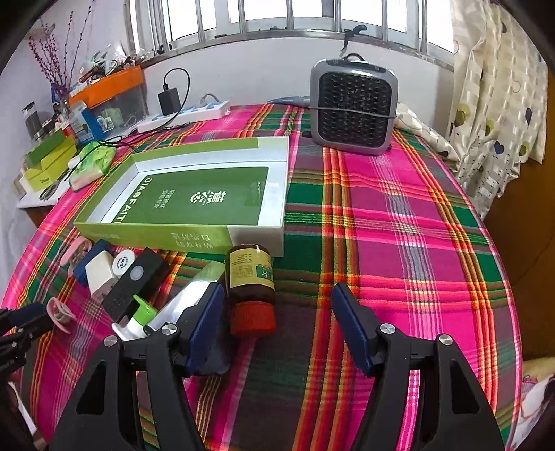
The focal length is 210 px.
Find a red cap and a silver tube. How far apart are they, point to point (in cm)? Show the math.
Red cap: at (253, 319), depth ≈ 10.9 cm
Silver tube: at (189, 298), depth ≈ 12.3 cm
Gap in the image plane ≈ 4.3 cm
Depth gap = 12.3 - 10.9 = 1.4 cm
Distance = sqrt(gap in the image plane^2 + depth gap^2) = sqrt(4.3^2 + 1.4^2) = 4.5 cm
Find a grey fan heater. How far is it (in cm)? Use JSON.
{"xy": [354, 107], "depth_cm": 22.1}
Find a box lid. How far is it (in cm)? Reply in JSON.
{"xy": [194, 239], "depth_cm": 15.7}
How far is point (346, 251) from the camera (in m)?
0.17
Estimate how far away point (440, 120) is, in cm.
48.3
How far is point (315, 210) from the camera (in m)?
0.20
